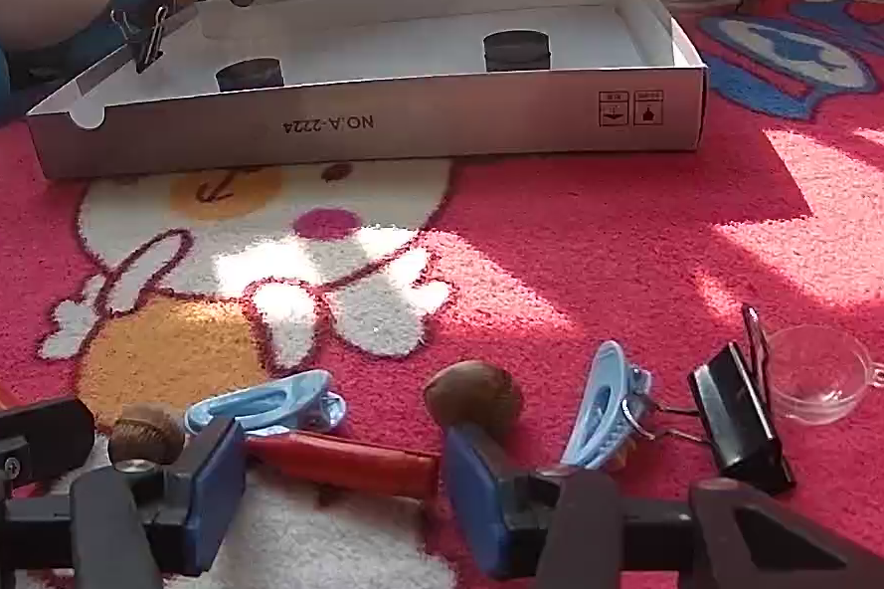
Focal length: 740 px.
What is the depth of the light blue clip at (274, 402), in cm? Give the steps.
Physical size ≈ 3.9 cm
Endpoints: (191, 406), (342, 399)
Size in pixels = √((342 − 191)² + (406 − 399)²) = 151 px
Depth = focal length × physical size / size in pixels = 740 × 3.9 / 151 = 19.1 cm
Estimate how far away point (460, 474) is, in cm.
12.1
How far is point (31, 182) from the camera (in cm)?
34.8
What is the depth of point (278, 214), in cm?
27.9
